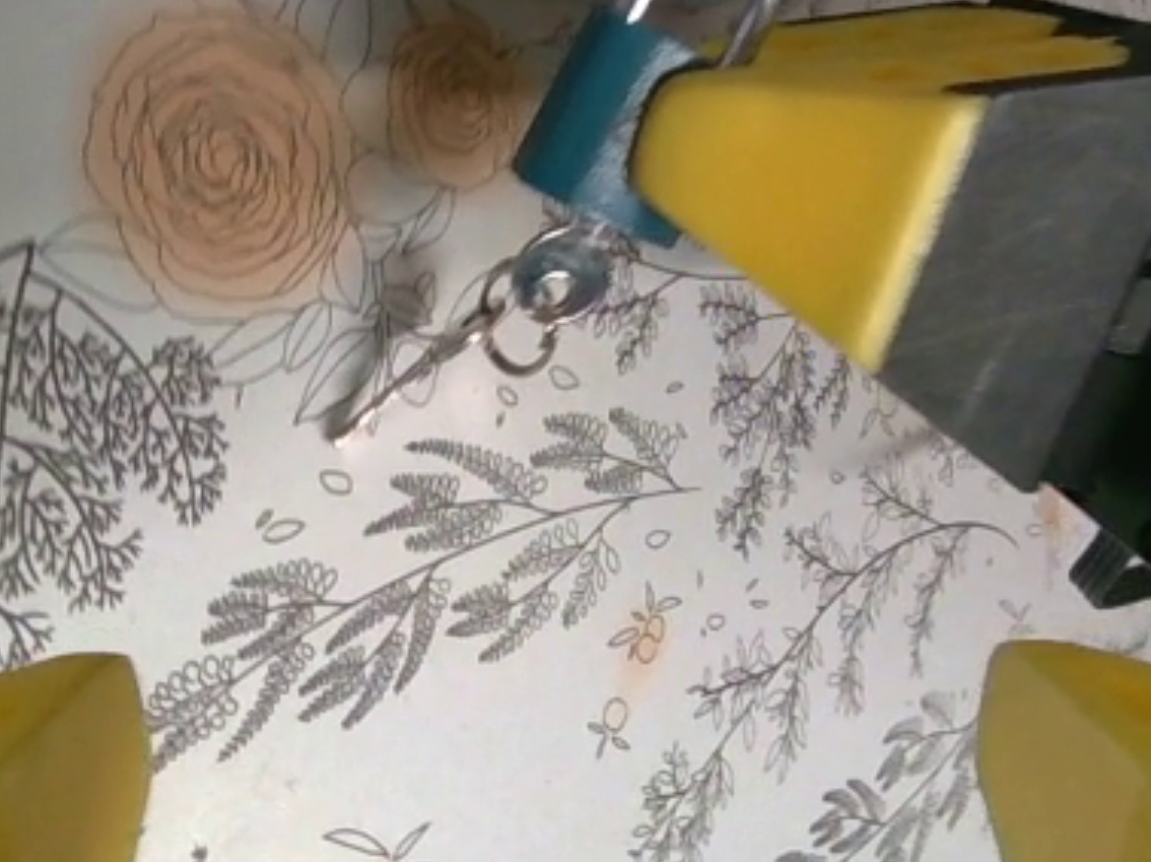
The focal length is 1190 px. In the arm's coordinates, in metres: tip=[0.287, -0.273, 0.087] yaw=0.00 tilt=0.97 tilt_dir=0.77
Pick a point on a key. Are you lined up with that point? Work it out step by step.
Key: at (424, 363)
Spot straight below the gripper: (140, 624)
Offset right in the image: about 0.043 m
Offset up in the image: about 0.033 m
Image right, in the arm's axes = (cos(yaw), sin(yaw)) = (cos(0.00), sin(0.00)) = (1.000, 0.000)
Image up, in the arm's axes = (-sin(yaw), cos(yaw)) = (0.000, 1.000)
Move = offset right * image right + offset up * image up = 0.043 * (1.000, 0.000) + 0.033 * (0.000, 1.000) = (0.043, 0.033) m
Goal = tip + move = (0.287, -0.273) + (0.043, 0.033) = (0.330, -0.240) m
Distance to move = sqrt(0.043^2 + 0.033^2) = 0.054 m
Lined up (within 0.02 m)? 0.054 >= 0.02, so no
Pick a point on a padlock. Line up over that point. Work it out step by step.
Padlock: at (592, 129)
Spot straight below the gripper: (140, 624)
Offset right in the image: about 0.031 m
Offset up in the image: about 0.058 m
Image right, in the arm's axes = (cos(yaw), sin(yaw)) = (cos(0.00), sin(0.00)) = (1.000, 0.000)
Image up, in the arm's axes = (-sin(yaw), cos(yaw)) = (0.000, 1.000)
Move = offset right * image right + offset up * image up = 0.031 * (1.000, 0.000) + 0.058 * (0.000, 1.000) = (0.031, 0.058) m
Goal = tip + move = (0.287, -0.273) + (0.031, 0.058) = (0.318, -0.215) m
Distance to move = sqrt(0.031^2 + 0.058^2) = 0.066 m
Lined up before moving (within 0.02 m)? 0.066 >= 0.02, so no
